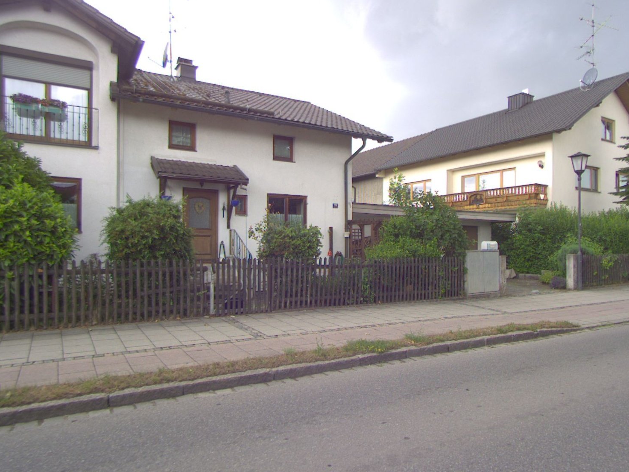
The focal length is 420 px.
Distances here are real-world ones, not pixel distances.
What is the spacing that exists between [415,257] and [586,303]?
4.38 metres

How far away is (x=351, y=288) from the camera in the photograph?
9.35 metres

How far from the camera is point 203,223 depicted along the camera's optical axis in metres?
12.2

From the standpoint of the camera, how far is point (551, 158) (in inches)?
852

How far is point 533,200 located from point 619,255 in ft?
19.8

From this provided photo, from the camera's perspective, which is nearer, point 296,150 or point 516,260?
point 296,150

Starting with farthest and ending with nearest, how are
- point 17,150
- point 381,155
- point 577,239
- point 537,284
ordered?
point 381,155
point 577,239
point 537,284
point 17,150

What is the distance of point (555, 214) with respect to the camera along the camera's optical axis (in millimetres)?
18428

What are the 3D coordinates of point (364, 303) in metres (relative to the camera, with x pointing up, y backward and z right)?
(-1.41, -9.16, 1.08)

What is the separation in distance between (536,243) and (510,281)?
407cm

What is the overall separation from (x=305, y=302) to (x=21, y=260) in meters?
4.97

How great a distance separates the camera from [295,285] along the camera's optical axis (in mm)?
8547

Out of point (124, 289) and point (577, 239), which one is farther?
point (577, 239)

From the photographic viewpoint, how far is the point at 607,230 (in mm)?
16565

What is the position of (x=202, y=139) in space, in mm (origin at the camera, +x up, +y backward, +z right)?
(2667, -11929, -3217)

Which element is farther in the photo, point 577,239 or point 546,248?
point 546,248

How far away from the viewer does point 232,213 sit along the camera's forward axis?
40.7 feet

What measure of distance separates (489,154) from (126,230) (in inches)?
869

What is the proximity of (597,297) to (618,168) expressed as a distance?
14417 millimetres

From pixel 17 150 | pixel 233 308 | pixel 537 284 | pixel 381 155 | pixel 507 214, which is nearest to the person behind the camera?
pixel 233 308

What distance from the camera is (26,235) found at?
6078 mm

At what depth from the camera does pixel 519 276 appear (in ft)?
60.3

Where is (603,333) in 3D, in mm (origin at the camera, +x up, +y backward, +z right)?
(-1578, -7296, 4843)
